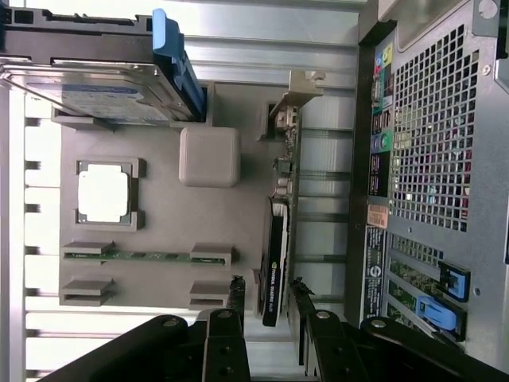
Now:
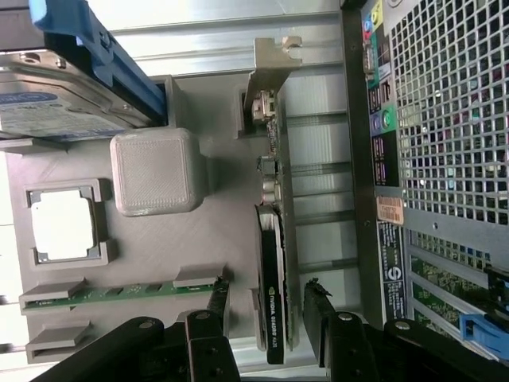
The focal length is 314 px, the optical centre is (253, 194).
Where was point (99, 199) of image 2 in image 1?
[136, 175]
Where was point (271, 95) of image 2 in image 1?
[294, 110]
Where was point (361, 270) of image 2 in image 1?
[347, 266]
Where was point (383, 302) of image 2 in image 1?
[363, 295]
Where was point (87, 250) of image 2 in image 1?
[121, 217]
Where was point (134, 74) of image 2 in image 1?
[192, 81]
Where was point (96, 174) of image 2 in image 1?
[137, 154]
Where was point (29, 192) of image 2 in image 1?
[78, 161]
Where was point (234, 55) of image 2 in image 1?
[264, 70]
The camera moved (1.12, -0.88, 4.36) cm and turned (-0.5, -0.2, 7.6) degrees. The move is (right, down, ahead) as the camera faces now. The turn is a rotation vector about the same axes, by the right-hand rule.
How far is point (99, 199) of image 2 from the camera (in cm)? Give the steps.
Same point in image 1: (136, 175)
Lens distortion: small
Without the rotation = (136, 175) rotated by (0.5, 0.2, -7.6) degrees = (136, 188)
Parallax in x = 136 − 99 = 37 px
Pixels from centre = 136 − 253 = -117 px
Depth = (focal length × move right − pixels from centre × move ahead) ÷ parallax = (314 × 1.12 − (-117) × 4.36) ÷ 37 = (351.68 − (-510.12)) ÷ 37 = 861.8 ÷ 37 = 23.3 cm
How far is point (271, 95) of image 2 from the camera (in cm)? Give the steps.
Same point in image 1: (294, 110)
Lens distortion: small
Without the rotation = (294, 110) rotated by (0.5, 0.2, -7.6) degrees = (284, 102)
Parallax in x = 284 − 271 = 13 px
Pixels from centre = 284 − 253 = 31 px
Depth = (focal length × move right − pixels from centre × move ahead) ÷ parallax = (314 × 1.12 − 31 × 4.36) ÷ 13 = (351.68 − 135.16) ÷ 13 = 216.52 ÷ 13 = 16.7 cm
